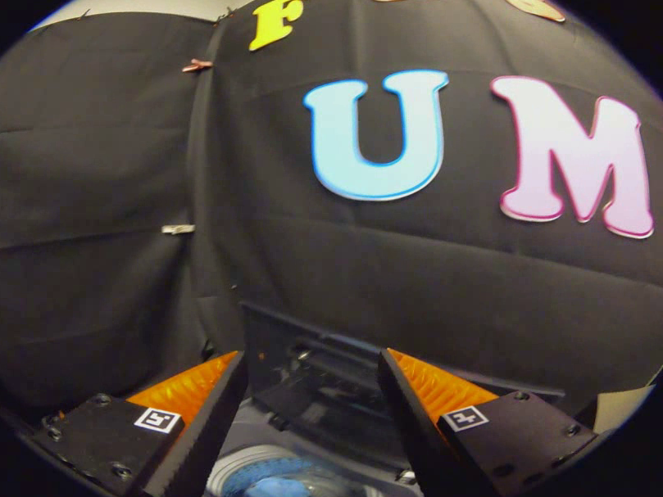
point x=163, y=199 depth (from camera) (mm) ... 781
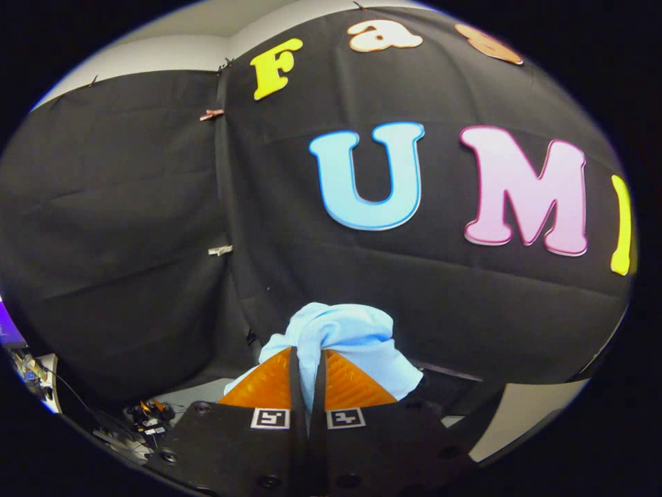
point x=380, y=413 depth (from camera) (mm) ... 60
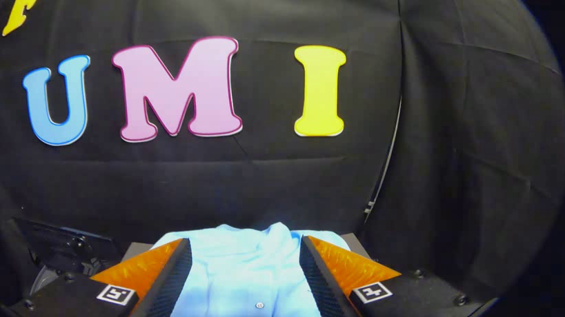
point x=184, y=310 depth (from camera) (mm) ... 183
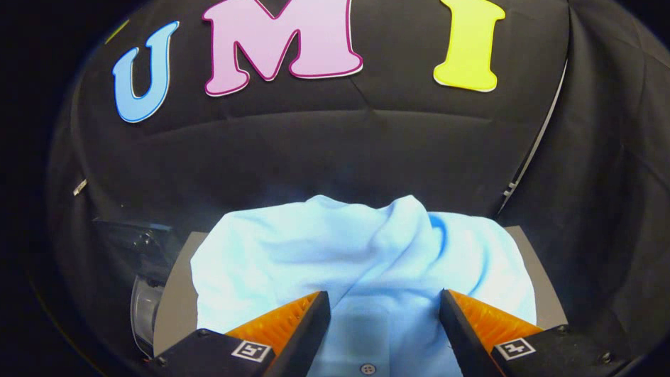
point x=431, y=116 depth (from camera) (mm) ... 470
